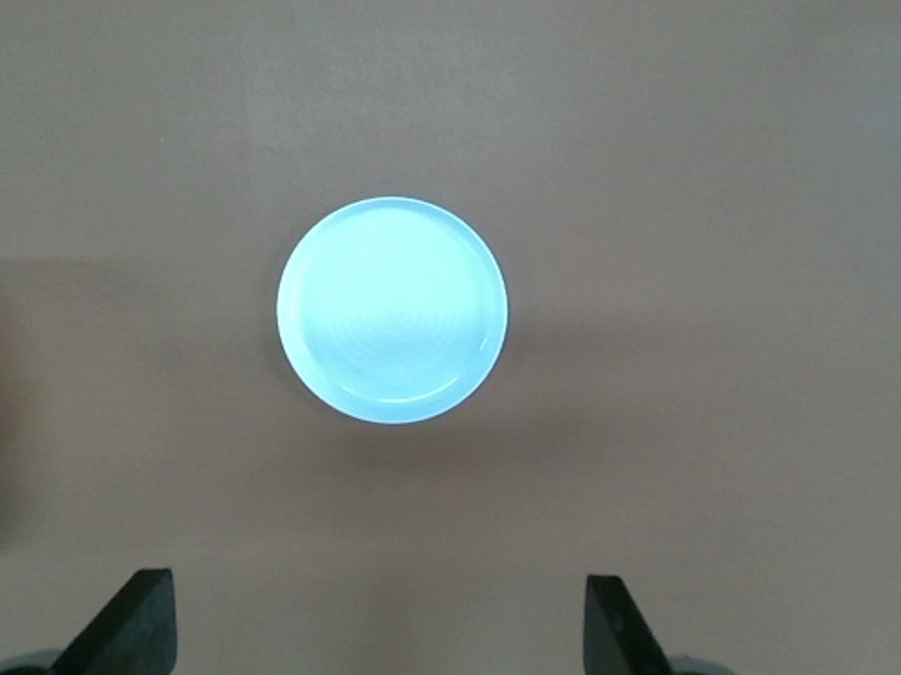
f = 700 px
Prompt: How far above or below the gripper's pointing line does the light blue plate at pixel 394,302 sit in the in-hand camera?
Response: up: 4.0 centimeters

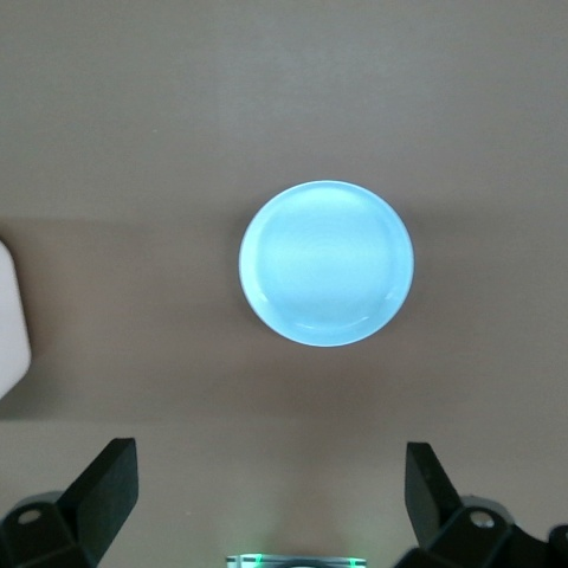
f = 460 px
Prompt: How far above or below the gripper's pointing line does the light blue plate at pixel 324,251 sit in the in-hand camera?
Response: up: 5.8 centimeters

